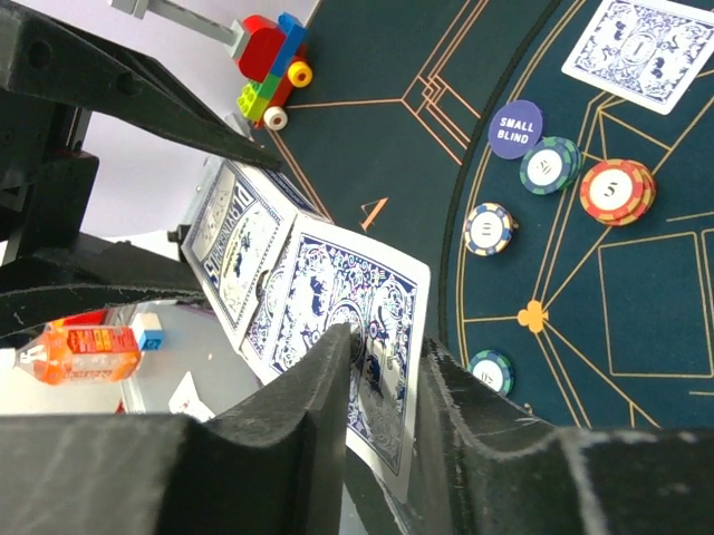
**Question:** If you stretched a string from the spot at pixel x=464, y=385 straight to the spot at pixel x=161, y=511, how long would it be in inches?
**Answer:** Approx. 2.8 in.

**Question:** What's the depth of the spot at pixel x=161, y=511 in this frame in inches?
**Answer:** Approx. 1.2 in.

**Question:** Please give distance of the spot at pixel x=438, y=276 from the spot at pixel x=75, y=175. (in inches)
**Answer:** Approx. 11.6 in.

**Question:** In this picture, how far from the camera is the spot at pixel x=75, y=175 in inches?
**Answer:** Approx. 8.6 in.

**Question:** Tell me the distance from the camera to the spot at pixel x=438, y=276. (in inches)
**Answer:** Approx. 17.0 in.

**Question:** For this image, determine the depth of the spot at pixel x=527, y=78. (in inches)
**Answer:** Approx. 15.0 in.

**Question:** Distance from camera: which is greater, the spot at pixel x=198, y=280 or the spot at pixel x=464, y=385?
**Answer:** The spot at pixel x=198, y=280.

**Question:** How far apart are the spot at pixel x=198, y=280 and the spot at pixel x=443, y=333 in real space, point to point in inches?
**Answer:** Approx. 9.6 in.

